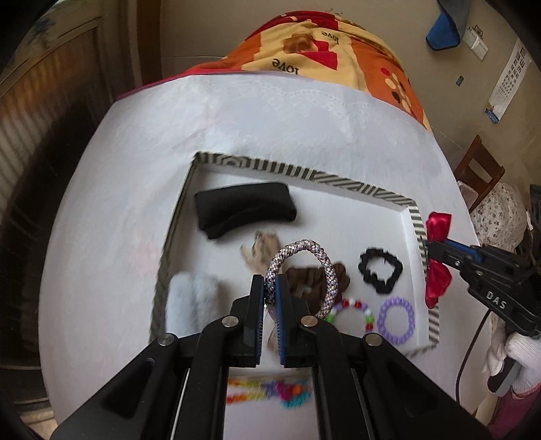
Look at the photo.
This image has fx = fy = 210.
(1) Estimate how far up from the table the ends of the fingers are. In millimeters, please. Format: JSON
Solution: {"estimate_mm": 78}
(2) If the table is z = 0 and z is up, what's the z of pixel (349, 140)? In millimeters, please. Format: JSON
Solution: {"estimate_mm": 32}
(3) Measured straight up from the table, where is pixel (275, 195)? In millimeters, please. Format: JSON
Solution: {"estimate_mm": 33}
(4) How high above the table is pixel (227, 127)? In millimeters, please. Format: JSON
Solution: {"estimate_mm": 25}
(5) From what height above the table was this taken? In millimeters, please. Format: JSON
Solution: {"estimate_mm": 208}
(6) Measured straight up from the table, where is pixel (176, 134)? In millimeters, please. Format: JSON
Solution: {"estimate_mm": 16}
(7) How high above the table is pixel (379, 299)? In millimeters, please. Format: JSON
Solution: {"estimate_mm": 0}
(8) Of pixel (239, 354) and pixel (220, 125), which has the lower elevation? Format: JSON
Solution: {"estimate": "pixel (220, 125)"}
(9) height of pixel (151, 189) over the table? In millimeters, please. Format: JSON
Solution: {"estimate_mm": 0}
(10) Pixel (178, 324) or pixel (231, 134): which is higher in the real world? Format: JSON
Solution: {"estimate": "pixel (178, 324)"}
